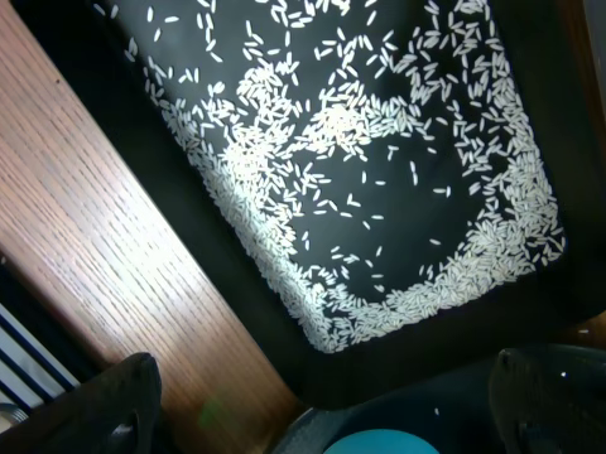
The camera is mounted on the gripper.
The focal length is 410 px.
Depth reading at the point at (442, 212)? (Unit: centimetres) Round it. Just the number.
Answer: 22
Depth reading at the point at (191, 23)? (Unit: centimetres) Round it. Just the number.
Answer: 19
Depth reading at the point at (263, 58)? (Unit: centimetres) Round it. Just the number.
Answer: 20
Depth reading at the point at (340, 28)? (Unit: centimetres) Round it. Just the number.
Answer: 19
Depth reading at the point at (19, 134)? (Unit: centimetres) Round it. Just the number.
Answer: 23
Depth reading at the point at (333, 223)? (Unit: centimetres) Round it. Just the number.
Answer: 23
Camera distance of the point at (155, 141)? (Unit: centimetres) Round it. Just the number.
Answer: 21
